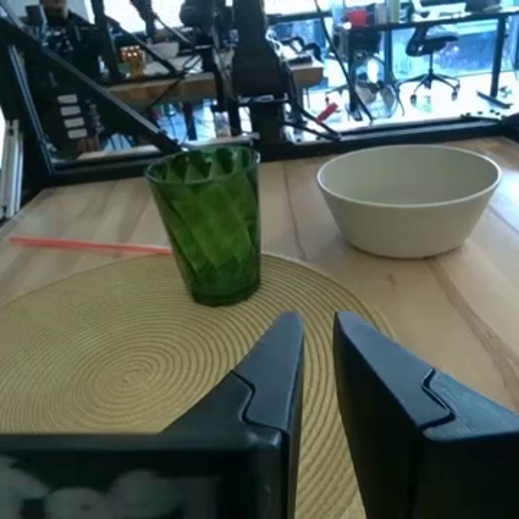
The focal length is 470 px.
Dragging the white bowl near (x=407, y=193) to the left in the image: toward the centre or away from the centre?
Toward the centre.
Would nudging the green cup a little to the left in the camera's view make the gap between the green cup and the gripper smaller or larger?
Larger.
